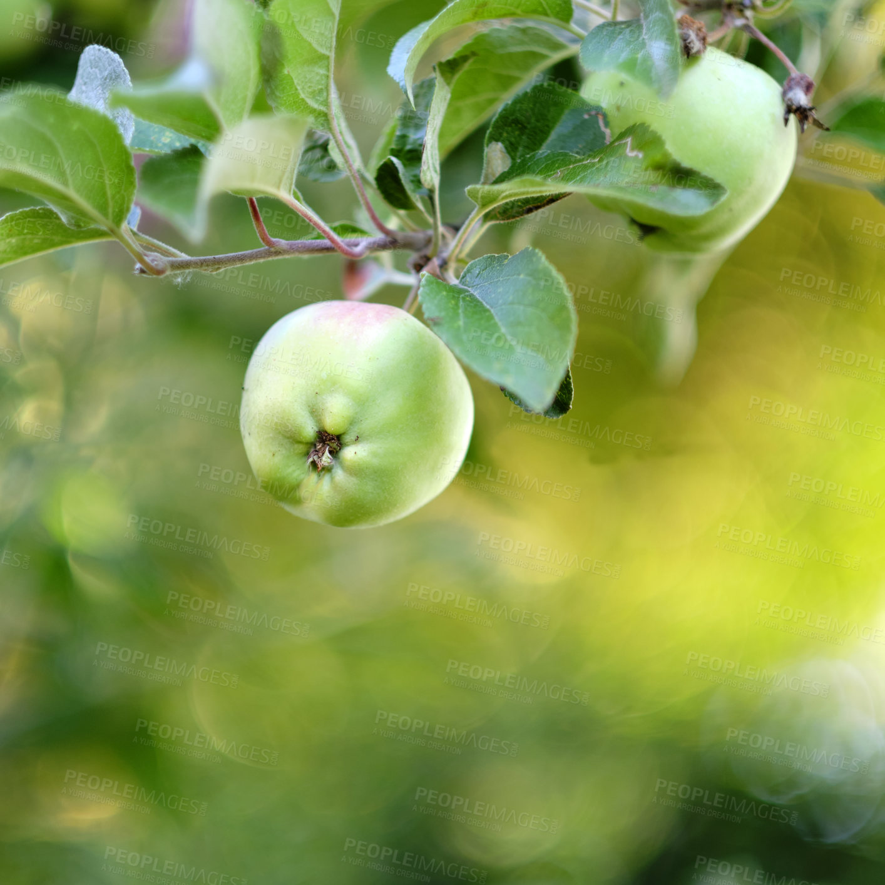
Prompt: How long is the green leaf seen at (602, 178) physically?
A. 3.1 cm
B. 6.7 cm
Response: B

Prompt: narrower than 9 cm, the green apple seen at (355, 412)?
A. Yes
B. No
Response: A

